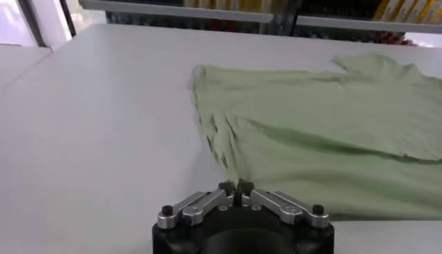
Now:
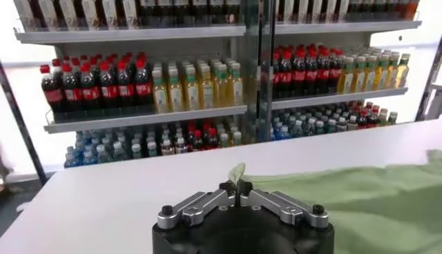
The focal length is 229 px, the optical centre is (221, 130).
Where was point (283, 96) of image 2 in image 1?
[314, 10]
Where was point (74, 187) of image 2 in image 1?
[108, 35]
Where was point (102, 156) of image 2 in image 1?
hidden
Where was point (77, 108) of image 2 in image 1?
out of view
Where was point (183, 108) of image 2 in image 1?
[209, 5]
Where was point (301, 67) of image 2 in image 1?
out of view
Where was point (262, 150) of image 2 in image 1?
[270, 39]
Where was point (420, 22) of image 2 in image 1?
out of view
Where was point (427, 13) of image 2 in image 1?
out of view
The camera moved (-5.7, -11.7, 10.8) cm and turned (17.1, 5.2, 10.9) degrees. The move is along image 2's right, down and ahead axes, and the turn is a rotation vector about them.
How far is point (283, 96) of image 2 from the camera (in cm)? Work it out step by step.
Match in image 1: (314, 10)
Lens distortion: small
Without the rotation = (314, 10) rotated by (-17.1, -5.2, -10.9) degrees = (267, 78)
Parallax in y = 78 − 96 = -18 px
Pixels from centre = 78 − 130 = -52 px
Depth = (focal length × move down − pixels from centre × move ahead) / parallax = (229 × (-11.7) − (-52) × 10.8) / (-18) = (-2679.3 − (-561.6)) / (-18) = -2117.7 / (-18) = 117.6 cm
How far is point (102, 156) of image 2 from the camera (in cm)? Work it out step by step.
Match in image 1: hidden, so can't triangulate
Estimated depth ≈ 102.9 cm
